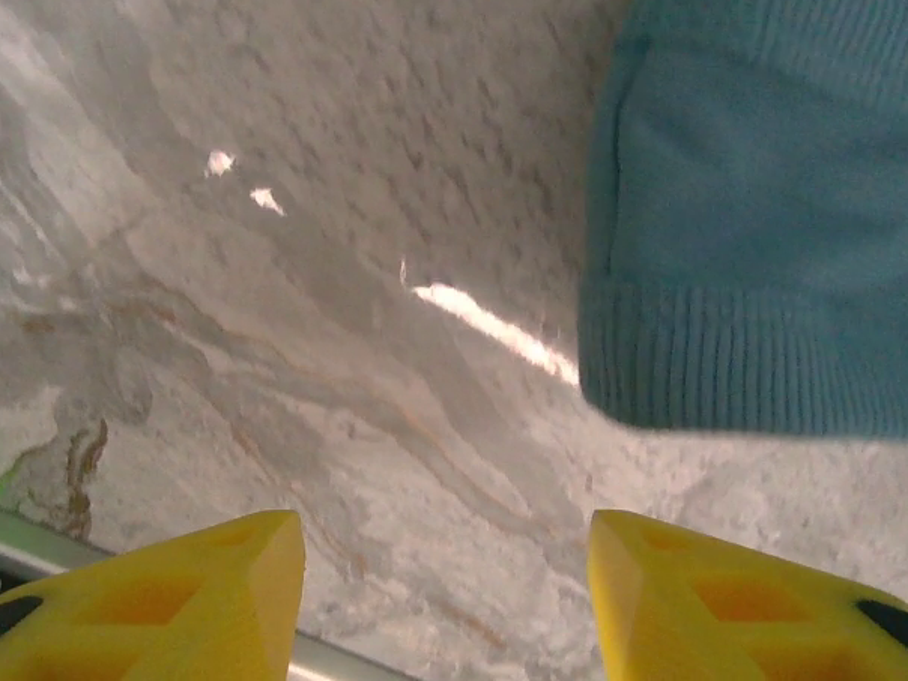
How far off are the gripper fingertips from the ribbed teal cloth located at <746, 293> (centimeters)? The ribbed teal cloth located at <746, 293> sits 6.2 centimeters from the gripper's fingertips.
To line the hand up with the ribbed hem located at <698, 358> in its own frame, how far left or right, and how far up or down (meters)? To center the ribbed hem located at <698, 358> on the tool axis, the gripper moves 0.040 meters right and 0.027 meters up.
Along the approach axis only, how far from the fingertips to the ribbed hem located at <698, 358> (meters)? Moving straight along its axis, the tool tip reaches the level of the ribbed hem located at <698, 358> after 0.013 meters.
